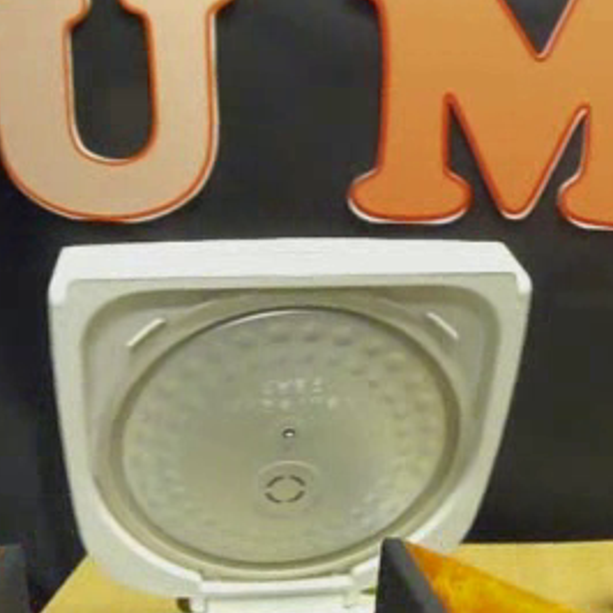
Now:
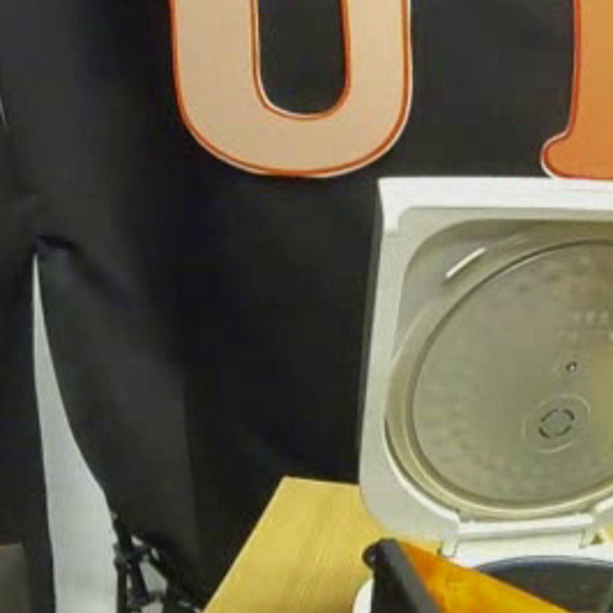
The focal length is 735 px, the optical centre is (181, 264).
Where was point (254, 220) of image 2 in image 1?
hidden
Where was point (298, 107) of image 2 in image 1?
[110, 151]
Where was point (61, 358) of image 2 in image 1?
out of view
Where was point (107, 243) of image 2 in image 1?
out of view
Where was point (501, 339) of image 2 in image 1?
[203, 408]
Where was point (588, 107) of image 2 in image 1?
[399, 142]
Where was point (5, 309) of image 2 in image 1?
out of view
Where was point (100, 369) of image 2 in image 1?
out of view
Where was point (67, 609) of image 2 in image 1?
out of view
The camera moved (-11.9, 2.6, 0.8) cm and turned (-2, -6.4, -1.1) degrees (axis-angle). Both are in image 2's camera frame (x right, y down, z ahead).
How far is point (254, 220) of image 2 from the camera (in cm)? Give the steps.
Same point in image 1: hidden, so can't triangulate
Estimated depth ~ 87.3 cm
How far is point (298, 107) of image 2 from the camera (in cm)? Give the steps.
Same point in image 1: (110, 151)
Lens distortion: too large to triangulate
Estimated depth ~ 79.7 cm
